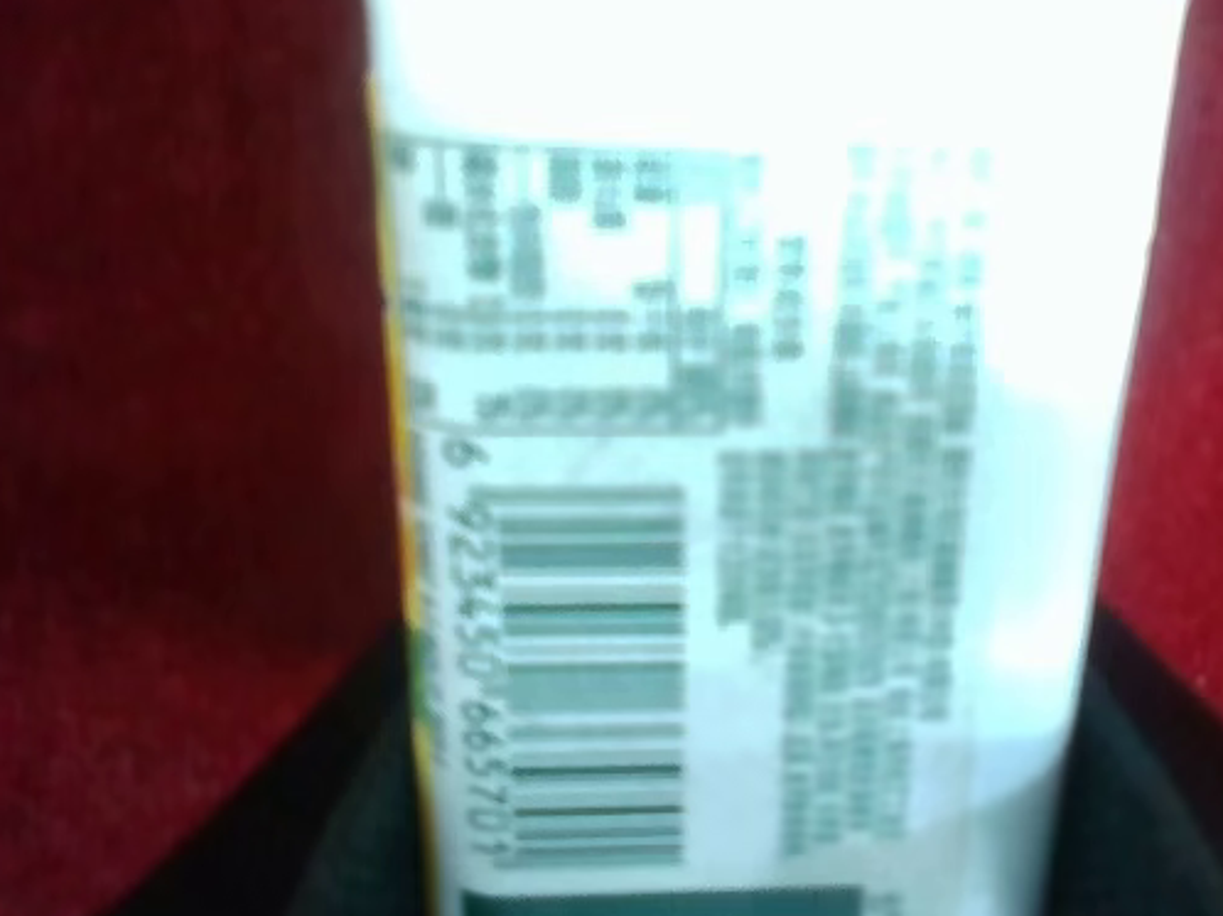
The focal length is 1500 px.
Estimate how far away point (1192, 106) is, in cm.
12.3
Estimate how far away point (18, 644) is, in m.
0.130
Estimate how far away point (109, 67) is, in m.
0.112
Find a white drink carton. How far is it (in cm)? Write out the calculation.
Position in the image: (769, 367)
Edges: (391, 394), (1125, 394)
Apparent size = 1125 - 391 = 734 px
True size ≈ 4.2 cm
Depth = focal length * true size / apparent size = 1500 * 4.2 / 734 = 8.6 cm
